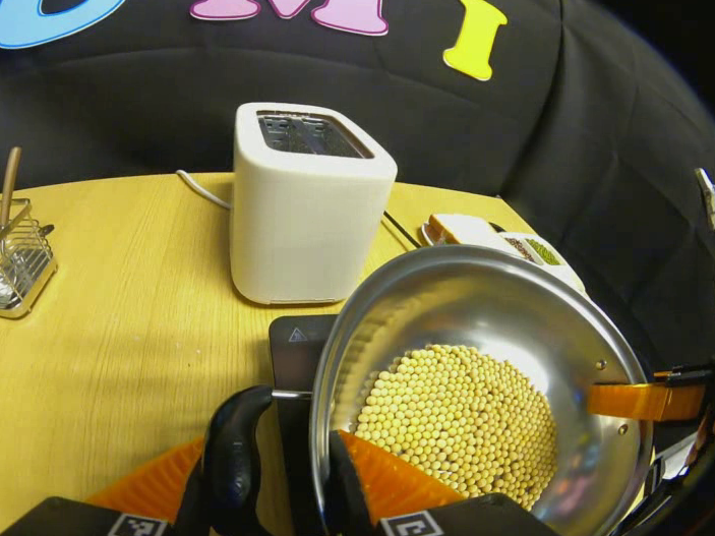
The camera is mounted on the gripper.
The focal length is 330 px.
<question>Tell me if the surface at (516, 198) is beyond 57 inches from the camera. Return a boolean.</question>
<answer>false</answer>
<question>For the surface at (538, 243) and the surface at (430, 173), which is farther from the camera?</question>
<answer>the surface at (430, 173)</answer>
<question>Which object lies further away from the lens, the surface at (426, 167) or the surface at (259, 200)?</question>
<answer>The surface at (426, 167) is further away.</answer>
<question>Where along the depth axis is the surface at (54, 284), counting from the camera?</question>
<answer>Roughly 9.5 inches from the viewpoint.</answer>
